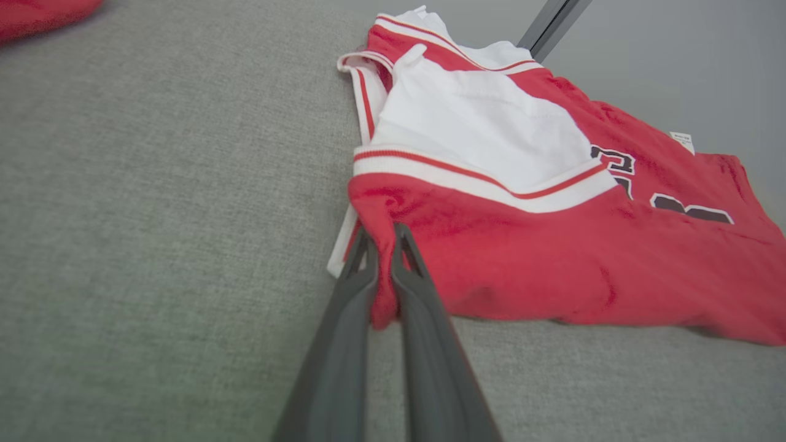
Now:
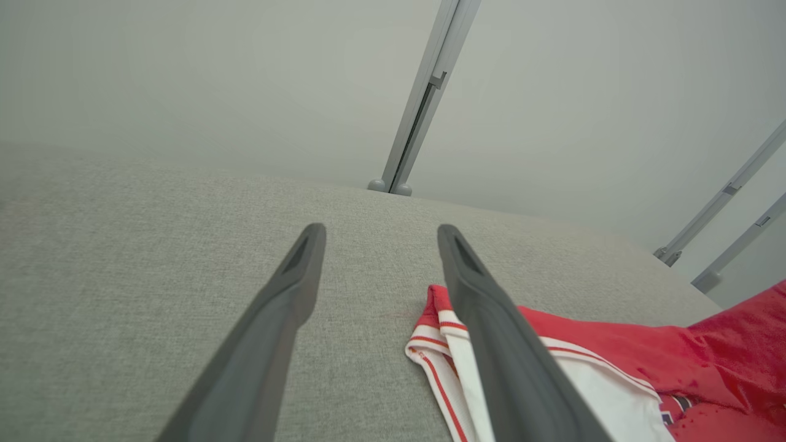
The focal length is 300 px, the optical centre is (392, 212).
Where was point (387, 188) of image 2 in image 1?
hidden
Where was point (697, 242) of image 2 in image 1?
out of view
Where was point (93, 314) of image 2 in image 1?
[258, 157]
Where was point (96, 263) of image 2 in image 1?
[249, 93]
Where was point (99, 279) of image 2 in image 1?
[257, 114]
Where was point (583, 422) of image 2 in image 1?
on the gripper
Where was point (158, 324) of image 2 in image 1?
[335, 184]
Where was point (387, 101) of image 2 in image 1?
out of view
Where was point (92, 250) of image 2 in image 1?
[241, 76]
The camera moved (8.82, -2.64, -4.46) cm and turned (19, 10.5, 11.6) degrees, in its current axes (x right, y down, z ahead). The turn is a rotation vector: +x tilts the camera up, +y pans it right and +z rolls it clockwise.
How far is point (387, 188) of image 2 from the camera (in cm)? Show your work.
In image 1: hidden, so can't triangulate
Estimated depth ≈ 73.2 cm
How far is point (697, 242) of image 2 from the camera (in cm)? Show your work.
In image 1: out of view, so can't triangulate
Estimated depth ≈ 104.3 cm
